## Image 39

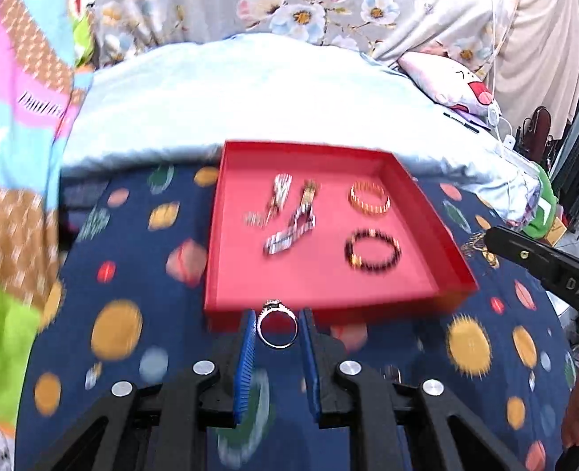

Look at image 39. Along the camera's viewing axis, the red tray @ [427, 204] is twenty-nine centimetres out.
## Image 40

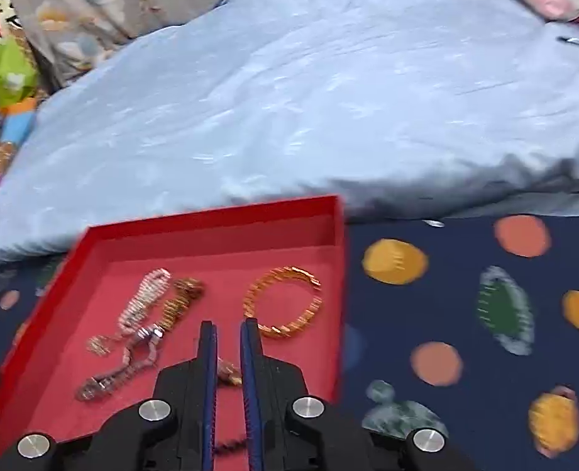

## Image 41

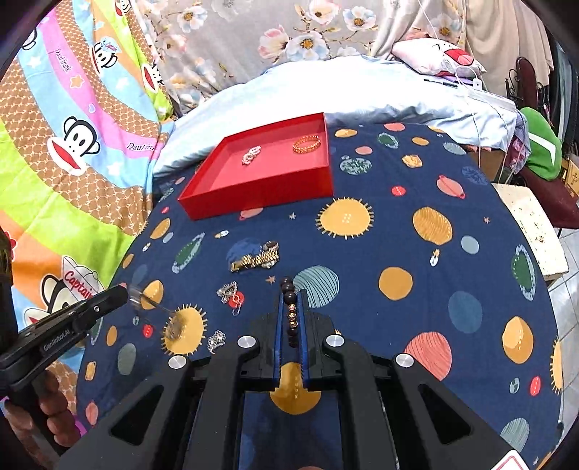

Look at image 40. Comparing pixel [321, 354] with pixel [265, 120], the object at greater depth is pixel [265, 120].
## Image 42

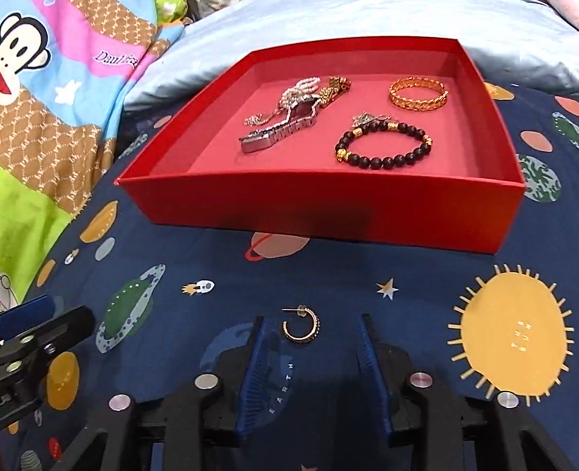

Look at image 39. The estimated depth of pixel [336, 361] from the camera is eight centimetres.
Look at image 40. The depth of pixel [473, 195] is thirty-one centimetres.
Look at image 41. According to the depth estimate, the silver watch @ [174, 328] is twenty-three centimetres from the camera.
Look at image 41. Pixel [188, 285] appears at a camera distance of twenty-seven centimetres.
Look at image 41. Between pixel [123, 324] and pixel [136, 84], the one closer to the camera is pixel [123, 324].
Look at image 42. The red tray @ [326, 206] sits fourteen centimetres from the camera.
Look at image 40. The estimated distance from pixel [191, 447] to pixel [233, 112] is forty-five centimetres.
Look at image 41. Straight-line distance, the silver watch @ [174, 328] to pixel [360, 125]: fifty-one centimetres.
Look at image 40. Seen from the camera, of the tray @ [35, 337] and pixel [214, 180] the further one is pixel [214, 180].
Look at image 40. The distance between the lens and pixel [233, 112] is forty-seven centimetres.
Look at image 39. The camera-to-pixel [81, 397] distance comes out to fourteen centimetres.
